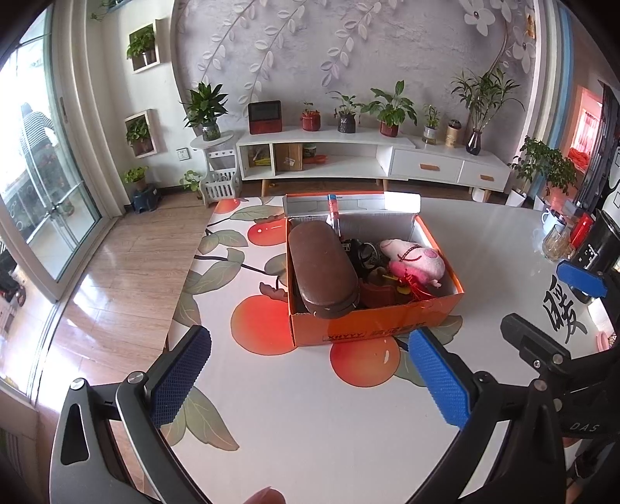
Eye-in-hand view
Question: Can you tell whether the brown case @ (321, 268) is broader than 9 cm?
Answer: No

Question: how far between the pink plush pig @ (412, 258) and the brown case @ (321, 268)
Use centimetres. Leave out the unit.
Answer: 13.3

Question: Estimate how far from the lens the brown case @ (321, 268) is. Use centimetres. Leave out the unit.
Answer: 25.4

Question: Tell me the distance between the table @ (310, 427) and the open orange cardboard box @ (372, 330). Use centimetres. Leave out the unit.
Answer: 14.8

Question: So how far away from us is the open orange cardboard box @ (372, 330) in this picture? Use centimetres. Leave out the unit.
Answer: 28.8

